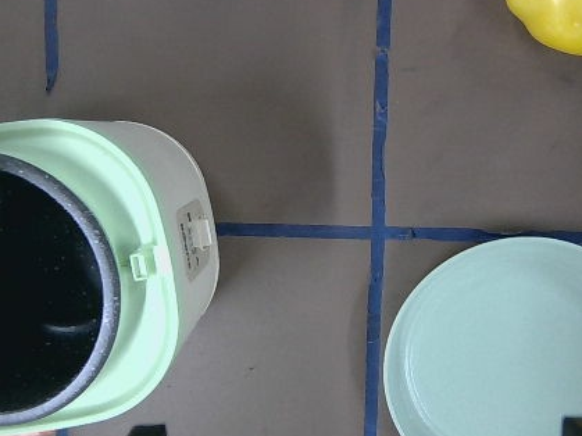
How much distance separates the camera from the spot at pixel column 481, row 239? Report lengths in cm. That's 47.5 cm.
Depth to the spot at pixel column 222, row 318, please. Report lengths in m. It's 0.505 m away.
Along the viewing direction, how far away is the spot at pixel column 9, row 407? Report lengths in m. I'd say 0.335 m.
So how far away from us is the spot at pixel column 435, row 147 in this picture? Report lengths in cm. The spot at pixel column 435, row 147 sits about 46.7 cm away.
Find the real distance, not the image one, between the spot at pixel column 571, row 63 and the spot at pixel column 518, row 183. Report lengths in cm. About 9.4 cm apart.
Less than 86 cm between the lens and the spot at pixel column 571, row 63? yep
